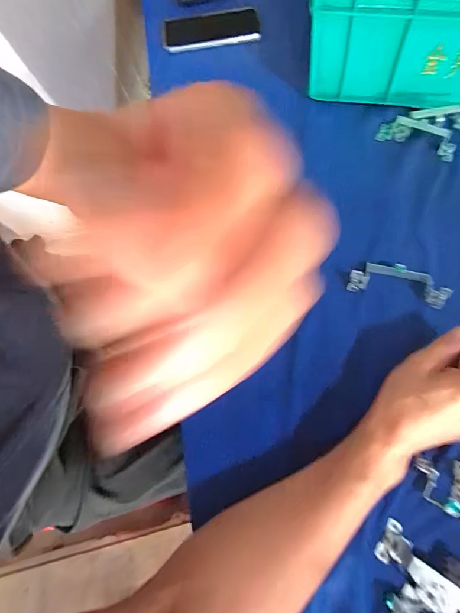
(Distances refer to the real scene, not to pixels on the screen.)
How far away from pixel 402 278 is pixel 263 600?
31.8 cm

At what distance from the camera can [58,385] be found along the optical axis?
370 mm

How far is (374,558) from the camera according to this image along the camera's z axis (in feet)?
0.970

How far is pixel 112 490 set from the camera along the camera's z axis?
0.472 m

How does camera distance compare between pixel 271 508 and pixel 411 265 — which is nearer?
pixel 271 508

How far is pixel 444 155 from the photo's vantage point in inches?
15.57

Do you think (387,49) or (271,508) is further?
(387,49)

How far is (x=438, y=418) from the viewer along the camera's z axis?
0.256 meters

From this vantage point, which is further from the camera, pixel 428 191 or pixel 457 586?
pixel 428 191

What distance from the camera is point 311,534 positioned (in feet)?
0.853

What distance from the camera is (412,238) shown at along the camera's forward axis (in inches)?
14.56

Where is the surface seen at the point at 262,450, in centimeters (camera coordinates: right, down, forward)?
(4.0, 14.3, 35.1)

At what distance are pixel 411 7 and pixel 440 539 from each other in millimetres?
542

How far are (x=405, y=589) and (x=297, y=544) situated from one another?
12.3 centimetres

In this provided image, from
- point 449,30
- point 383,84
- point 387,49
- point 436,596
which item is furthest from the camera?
point 383,84

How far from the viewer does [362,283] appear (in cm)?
35.6

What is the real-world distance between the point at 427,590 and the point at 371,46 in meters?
0.571

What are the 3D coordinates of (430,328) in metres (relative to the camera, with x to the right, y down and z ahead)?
(0.228, 0.023, 0.341)

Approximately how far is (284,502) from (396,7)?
20.28 inches

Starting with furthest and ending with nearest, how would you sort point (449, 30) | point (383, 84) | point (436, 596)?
point (383, 84) > point (449, 30) > point (436, 596)

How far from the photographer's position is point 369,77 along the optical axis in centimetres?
42.0

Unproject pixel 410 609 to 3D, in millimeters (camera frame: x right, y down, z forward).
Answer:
(154, 247, 275)

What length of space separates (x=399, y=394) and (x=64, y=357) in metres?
0.339
